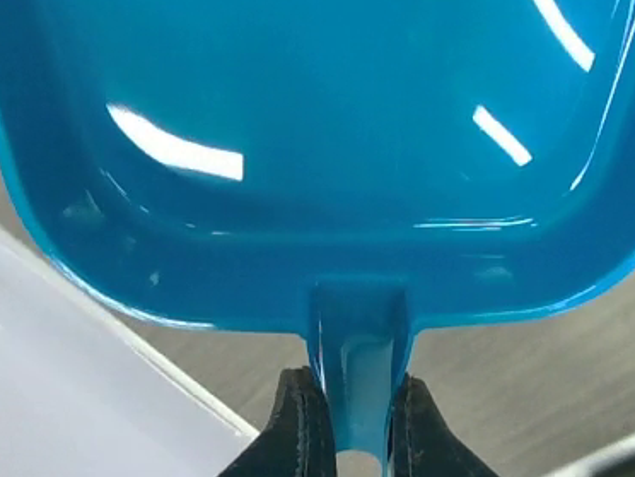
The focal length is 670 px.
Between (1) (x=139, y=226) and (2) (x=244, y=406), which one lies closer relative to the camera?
(1) (x=139, y=226)

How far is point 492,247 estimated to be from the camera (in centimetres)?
13.3

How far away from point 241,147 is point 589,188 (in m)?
0.069

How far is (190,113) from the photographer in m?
0.130

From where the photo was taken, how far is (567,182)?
0.433 feet

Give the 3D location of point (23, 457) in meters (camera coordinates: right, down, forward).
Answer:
(-0.166, 0.124, 0.383)

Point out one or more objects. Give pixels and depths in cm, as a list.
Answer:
- dustpan (345,77): 12.7 cm

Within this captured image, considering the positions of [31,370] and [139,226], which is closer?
[139,226]

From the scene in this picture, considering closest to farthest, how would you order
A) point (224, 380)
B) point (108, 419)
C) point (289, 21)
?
point (289, 21)
point (224, 380)
point (108, 419)

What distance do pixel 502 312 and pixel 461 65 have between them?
46 mm

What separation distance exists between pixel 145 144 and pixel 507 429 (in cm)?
26.7

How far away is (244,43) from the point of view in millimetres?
125

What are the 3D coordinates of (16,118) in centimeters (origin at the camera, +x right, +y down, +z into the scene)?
(-4.9, -1.9, 11.5)

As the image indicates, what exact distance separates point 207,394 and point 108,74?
0.993ft

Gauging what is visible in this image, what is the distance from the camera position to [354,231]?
0.136 meters

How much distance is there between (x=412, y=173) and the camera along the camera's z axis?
0.437 ft

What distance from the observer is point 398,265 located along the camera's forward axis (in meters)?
0.131

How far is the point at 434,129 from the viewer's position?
0.130 meters
